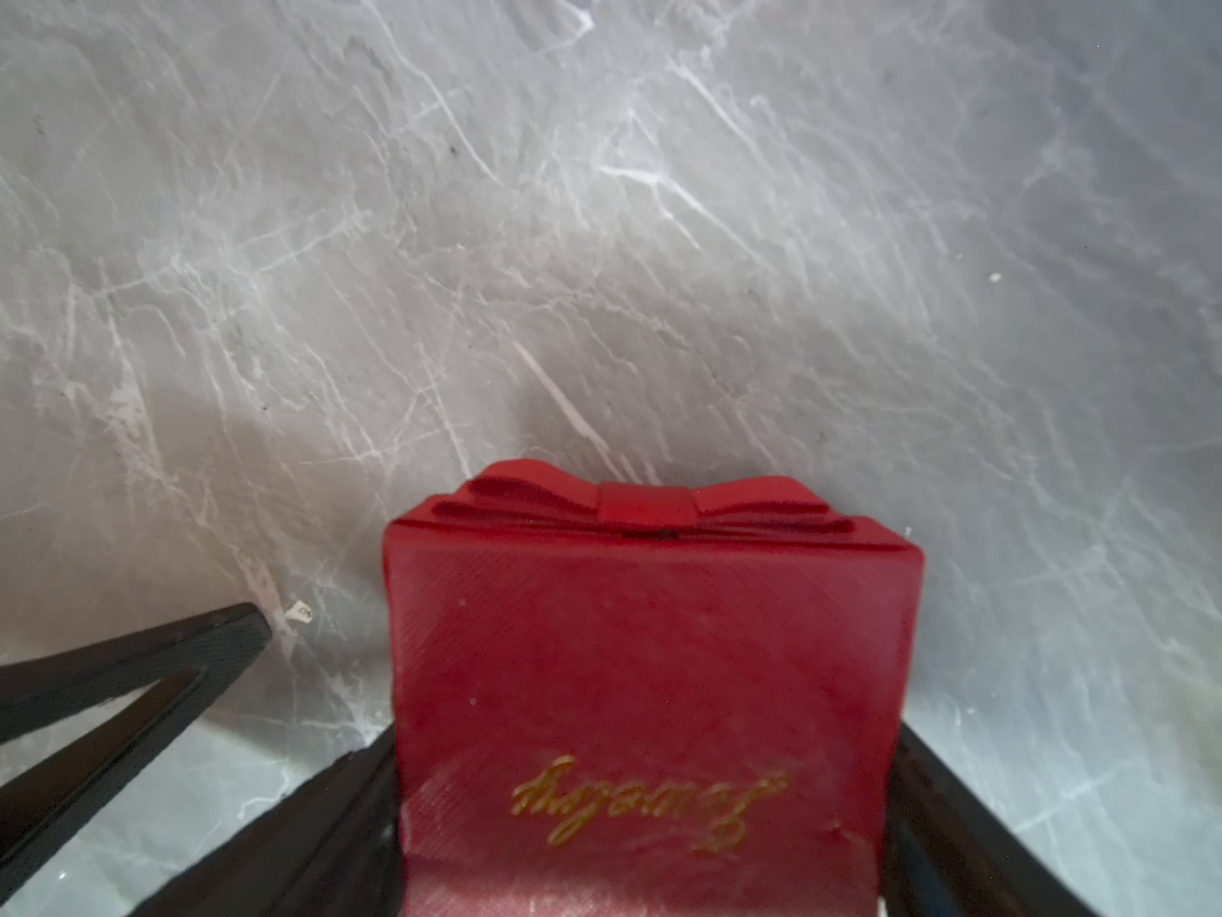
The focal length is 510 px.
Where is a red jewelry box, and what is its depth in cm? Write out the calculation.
Position in the image: (648, 634)
Edges: (392, 688), (906, 688)
Size in pixels = 906 - 392 = 514 px
True size ≈ 7.8 cm
Distance from the camera = focal length × true size / size in pixels = 510 × 7.8 / 514 = 7.7 cm
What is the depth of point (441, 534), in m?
0.076
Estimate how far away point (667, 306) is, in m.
0.115
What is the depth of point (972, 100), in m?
0.102
